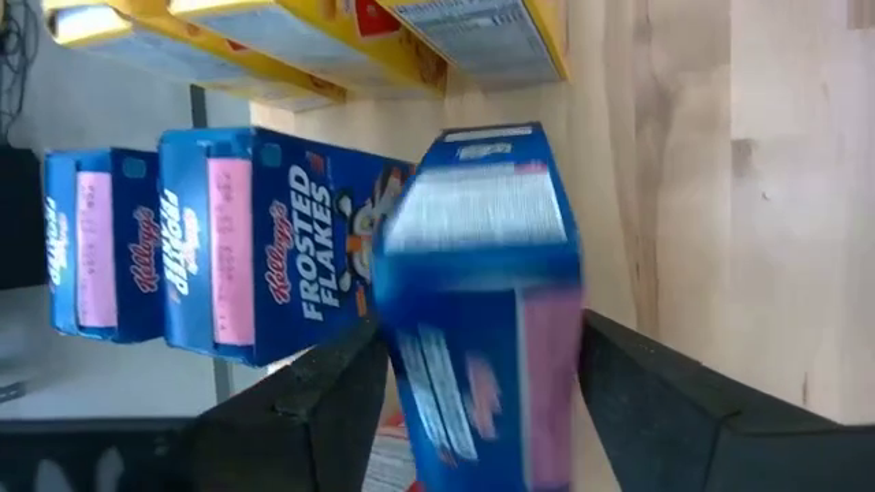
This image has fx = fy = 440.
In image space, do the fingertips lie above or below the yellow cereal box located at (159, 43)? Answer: below
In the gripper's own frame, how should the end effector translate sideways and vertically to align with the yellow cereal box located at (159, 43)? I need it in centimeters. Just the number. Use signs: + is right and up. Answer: (-11.2, 7.2)
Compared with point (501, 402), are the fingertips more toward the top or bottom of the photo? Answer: top
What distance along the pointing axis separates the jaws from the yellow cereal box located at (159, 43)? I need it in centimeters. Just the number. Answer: 7.7
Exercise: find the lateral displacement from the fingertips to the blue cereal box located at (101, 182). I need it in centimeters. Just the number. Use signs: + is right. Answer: -12.8
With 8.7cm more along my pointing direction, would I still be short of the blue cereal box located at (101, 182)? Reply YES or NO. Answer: NO
